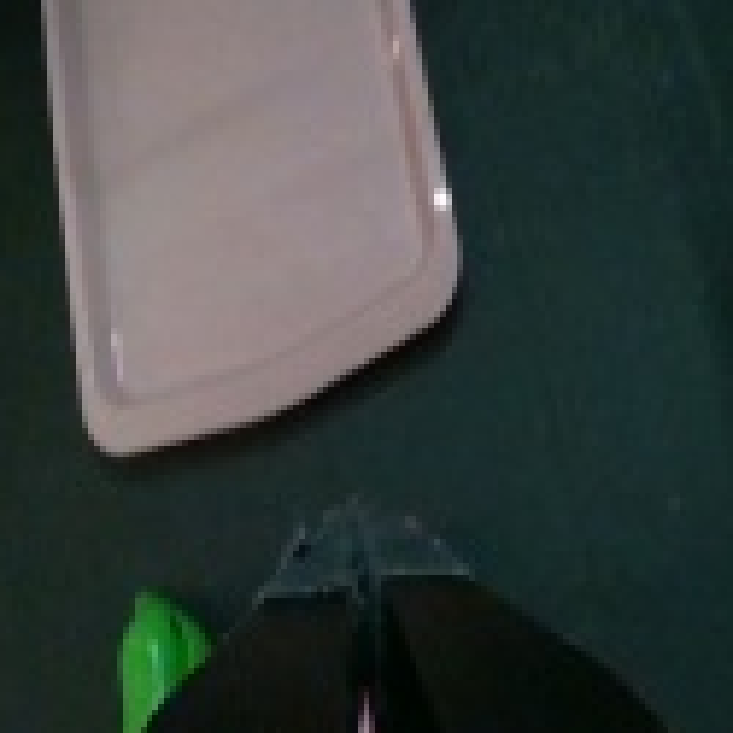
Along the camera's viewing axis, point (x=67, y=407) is 35.6 cm out.
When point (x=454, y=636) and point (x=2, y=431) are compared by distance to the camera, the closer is point (x=454, y=636).
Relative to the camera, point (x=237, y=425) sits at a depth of 32.9 cm.
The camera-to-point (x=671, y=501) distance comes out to 28.3 cm.
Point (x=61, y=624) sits 33.1 cm from the camera.
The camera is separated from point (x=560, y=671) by 9.2 cm.
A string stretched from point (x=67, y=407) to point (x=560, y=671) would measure 29.8 cm.
